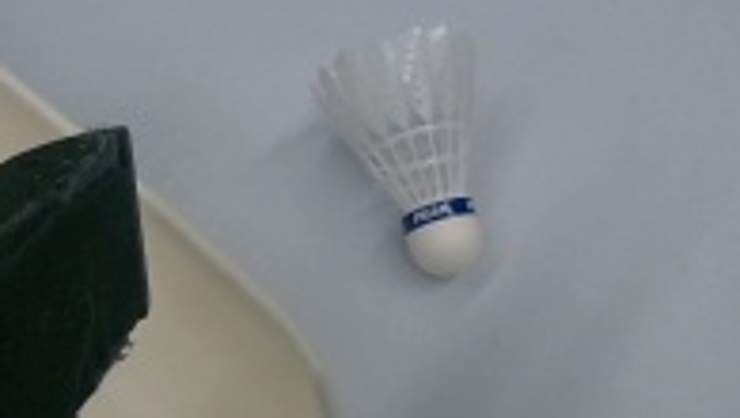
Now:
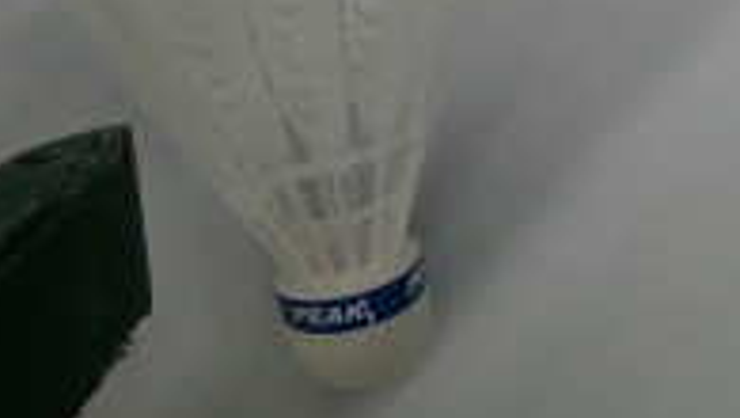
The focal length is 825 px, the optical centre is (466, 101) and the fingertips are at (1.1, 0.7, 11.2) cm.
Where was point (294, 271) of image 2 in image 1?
[404, 201]
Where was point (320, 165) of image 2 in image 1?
[401, 134]
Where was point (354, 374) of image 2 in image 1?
[437, 262]
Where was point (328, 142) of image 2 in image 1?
[402, 122]
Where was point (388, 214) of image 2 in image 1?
[447, 171]
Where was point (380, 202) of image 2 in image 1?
[443, 161]
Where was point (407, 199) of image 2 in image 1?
[464, 161]
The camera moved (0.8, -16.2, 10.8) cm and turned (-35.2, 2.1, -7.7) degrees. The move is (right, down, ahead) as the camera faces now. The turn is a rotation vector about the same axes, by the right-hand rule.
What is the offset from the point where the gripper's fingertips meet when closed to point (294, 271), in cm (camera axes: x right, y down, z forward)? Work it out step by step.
Same point in image 1: (404, 201)
Lens distortion: small
With the camera's turn undone = (404, 201) rotated by (35.2, -2.1, 7.7) degrees = (386, -356)
Shift in y = -356 - 271 = -627 px
Pixels from centre = -356 - 101 = -457 px
Depth = (focal length × move down - pixels from centre × move ahead) / shift = (825 × (-16.2) - (-457) × 10.8) / (-627) = (-13365 - (-4935.6)) / (-627) = -8429.4 / (-627) = 13.4 cm
Right of the camera = (x - centre x) × depth / focal length = (294 - 466) × 13.4 / 825 = -2.8 cm
Down from the camera = (y - centre y) × depth / focal length = (271 - 101) × 13.4 / 825 = 2.8 cm
From the fingertips = (right, down, depth) - fingertips = (-2.8, 2.8, 13.4) - (1.1, 0.7, 11.2) = (-3.9, 2.1, 2.2) cm
Would closing now pinch that exact spot? no
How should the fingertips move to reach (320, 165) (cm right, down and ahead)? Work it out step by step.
Same point in image 1: (401, 134)
Lens distortion: small
With the camera's turn undone = (401, 134) rotated by (35.2, -2.1, 7.7) degrees = (389, -447)
Shift in y = -447 - 165 = -612 px
Pixels from centre = -447 - 101 = -548 px
Depth = (focal length × move down - pixels from centre × move ahead) / shift = (825 × (-16.2) - (-548) × 10.8) / (-612) = (-13365 - (-5918.4)) / (-612) = -7446.6 / (-612) = 12.2 cm
Right of the camera = (x - centre x) × depth / focal length = (320 - 466) × 12.2 / 825 = -2.2 cm
Down from the camera = (y - centre y) × depth / focal length = (165 - 101) × 12.2 / 825 = 0.9 cm
From the fingertips = (right, down, depth) - fingertips = (-2.2, 0.9, 12.2) - (1.1, 0.7, 11.2) = (-3.3, 0.2, 1.0) cm
Would closing now pinch that exact spot? maybe
